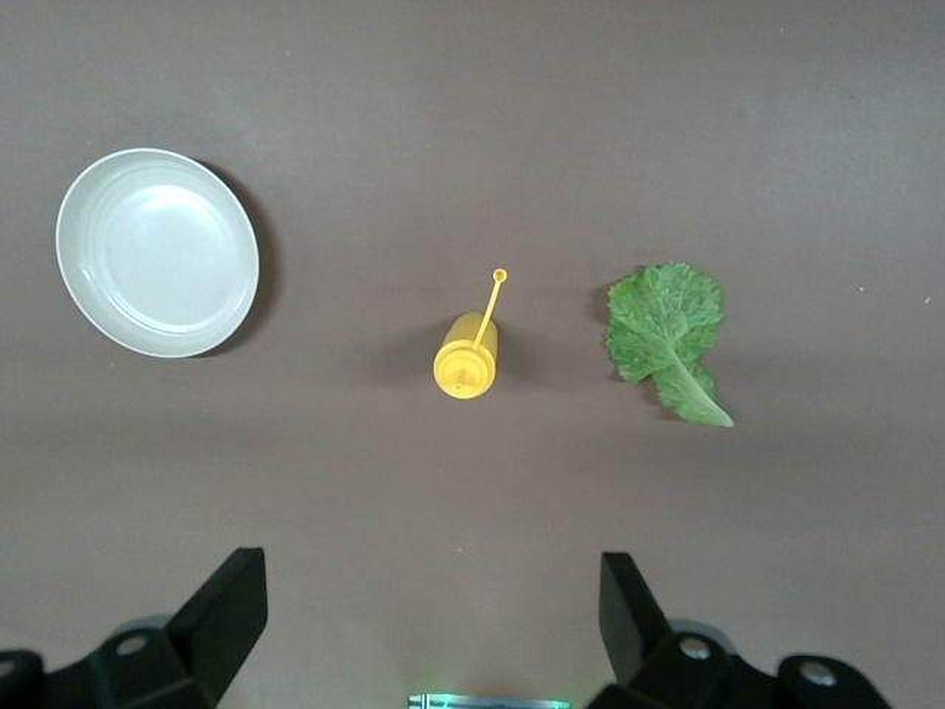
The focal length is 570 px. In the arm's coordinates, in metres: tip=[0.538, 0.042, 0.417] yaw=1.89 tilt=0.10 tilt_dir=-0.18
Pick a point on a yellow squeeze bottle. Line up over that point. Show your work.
Yellow squeeze bottle: pixel (464, 365)
Going straight down, the gripper lands at: (476, 363)
Offset right in the picture ≈ -0.009 m
Offset up in the picture ≈ -0.001 m
Picture right, in the arm's axes = (cos(yaw), sin(yaw)) = (cos(1.89), sin(1.89)) = (-0.314, 0.949)
Picture up, in the arm's axes = (-sin(yaw), cos(yaw)) = (-0.949, -0.314)
Move = offset right × picture right + offset up × picture up = -0.009 × (-0.314, 0.949) + (-0.001) × (-0.949, -0.314) = (0.004, -0.008) m
Target = tip + move = (0.538, 0.042) + (0.004, -0.008) = (0.542, 0.034) m
Distance to move = √(0.004² + (-0.008)²) = 0.009 m
Already lined up (within 0.02 m)? 0.009 < 0.02, so yes
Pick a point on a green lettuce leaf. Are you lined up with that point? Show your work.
Green lettuce leaf: pixel (668, 316)
Going straight down, the gripper lands at: (476, 363)
Offset right in the picture ≈ 0.176 m
Offset up in the picture ≈ 0.018 m
Picture right, in the arm's axes = (cos(yaw), sin(yaw)) = (cos(1.89), sin(1.89)) = (-0.314, 0.949)
Picture up, in the arm's axes = (-sin(yaw), cos(yaw)) = (-0.949, -0.314)
Move = offset right × picture right + offset up × picture up = 0.176 × (-0.314, 0.949) + 0.018 × (-0.949, -0.314) = (-0.072, 0.161) m
Target = tip + move = (0.538, 0.042) + (-0.072, 0.161) = (0.466, 0.203) m
Distance to move = √((-0.072)² + 0.161²) = 0.176 m
Lined up (within 0.02 m)? 0.176 ≥ 0.02, so no
